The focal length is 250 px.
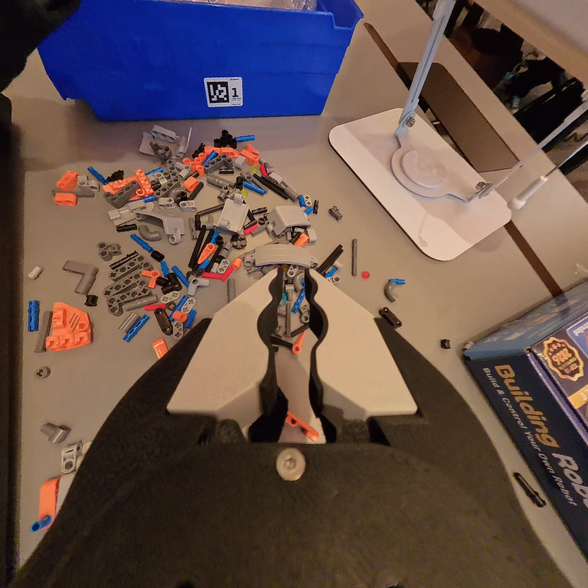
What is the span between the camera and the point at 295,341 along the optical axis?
0.218 m

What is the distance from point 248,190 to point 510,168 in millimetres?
390

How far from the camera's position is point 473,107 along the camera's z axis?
1.353 ft

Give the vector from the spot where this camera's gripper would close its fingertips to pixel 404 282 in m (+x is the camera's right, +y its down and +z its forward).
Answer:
(0.113, 0.003, 0.101)

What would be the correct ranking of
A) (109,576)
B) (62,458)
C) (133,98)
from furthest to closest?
(133,98) → (62,458) → (109,576)

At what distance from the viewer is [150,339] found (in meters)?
0.198

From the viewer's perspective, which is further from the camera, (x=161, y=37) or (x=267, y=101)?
(x=267, y=101)

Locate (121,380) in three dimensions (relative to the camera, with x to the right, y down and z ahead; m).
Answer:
(-0.128, 0.064, 0.184)

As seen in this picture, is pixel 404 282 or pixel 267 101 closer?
pixel 404 282

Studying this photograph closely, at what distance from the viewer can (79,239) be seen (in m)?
0.217

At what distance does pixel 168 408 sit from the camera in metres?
0.063

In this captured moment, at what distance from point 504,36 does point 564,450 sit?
2652mm

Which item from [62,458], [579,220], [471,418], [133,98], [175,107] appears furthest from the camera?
[579,220]

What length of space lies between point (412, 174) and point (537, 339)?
0.728 feet

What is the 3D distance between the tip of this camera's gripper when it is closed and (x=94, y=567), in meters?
0.132

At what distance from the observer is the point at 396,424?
0.060 metres

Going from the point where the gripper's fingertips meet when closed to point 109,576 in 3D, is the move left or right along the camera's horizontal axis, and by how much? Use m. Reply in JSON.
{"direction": "left", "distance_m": 0.028}

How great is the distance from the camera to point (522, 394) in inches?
7.55

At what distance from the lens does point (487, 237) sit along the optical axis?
30.3 centimetres

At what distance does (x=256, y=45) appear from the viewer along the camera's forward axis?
24.2 cm

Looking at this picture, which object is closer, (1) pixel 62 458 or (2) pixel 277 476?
(2) pixel 277 476

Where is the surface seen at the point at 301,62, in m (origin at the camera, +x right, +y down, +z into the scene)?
(0.008, -0.251, 0.268)

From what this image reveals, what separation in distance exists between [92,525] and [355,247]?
0.838 feet

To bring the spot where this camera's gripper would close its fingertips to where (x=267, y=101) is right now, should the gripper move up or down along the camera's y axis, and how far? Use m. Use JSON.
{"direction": "up", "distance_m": 0.218}

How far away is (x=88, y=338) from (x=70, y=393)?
0.128ft

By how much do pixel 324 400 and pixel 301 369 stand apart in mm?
141

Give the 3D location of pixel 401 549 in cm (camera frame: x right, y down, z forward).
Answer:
(1.7, 4.1, 4.0)
